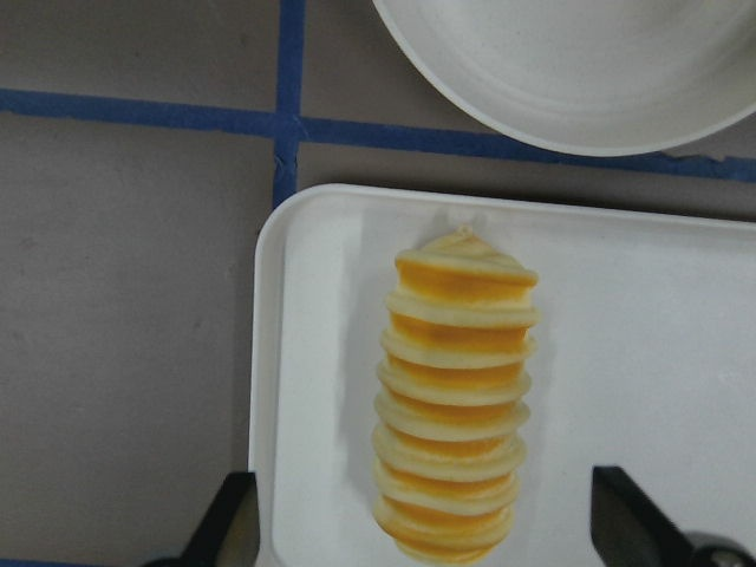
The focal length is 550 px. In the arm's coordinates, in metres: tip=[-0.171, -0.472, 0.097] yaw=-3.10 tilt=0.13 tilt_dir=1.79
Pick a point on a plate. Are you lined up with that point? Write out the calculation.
Plate: pixel (586, 77)
Where the gripper would land: (408, 398)
Offset right in the image ~ 0.072 m
Offset up in the image ~ 0.122 m
Image right, in the arm's axes = (cos(yaw), sin(yaw)) = (cos(-3.10), sin(-3.10)) = (-0.999, -0.042)
Image up, in the arm's axes = (-sin(yaw), cos(yaw)) = (0.042, -0.999)
Move = offset right * image right + offset up * image up = 0.072 * (-0.999, -0.042) + 0.122 * (0.042, -0.999) = (-0.067, -0.125) m
Target = tip + move = (-0.171, -0.472) + (-0.067, -0.125) = (-0.238, -0.597) m
Length of the move = sqrt((-0.067)**2 + (-0.125)**2) = 0.142 m
Lined up (within 0.02 m)? 0.142 >= 0.02, so no
